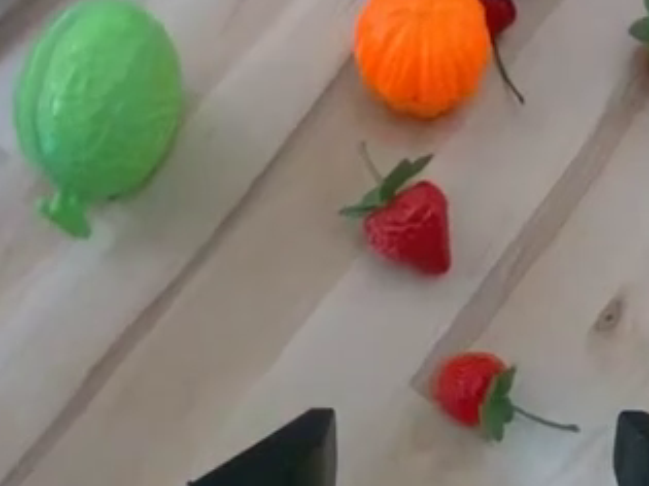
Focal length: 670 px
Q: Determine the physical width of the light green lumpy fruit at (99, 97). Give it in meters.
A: 0.066 meters.
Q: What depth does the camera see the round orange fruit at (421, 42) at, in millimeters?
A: 237 millimeters.
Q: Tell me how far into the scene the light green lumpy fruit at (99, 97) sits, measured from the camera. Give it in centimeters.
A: 21.9 centimeters.
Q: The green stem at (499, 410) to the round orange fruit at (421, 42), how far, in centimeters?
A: 13.4 centimeters.
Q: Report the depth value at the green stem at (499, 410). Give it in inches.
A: 9.3 inches.
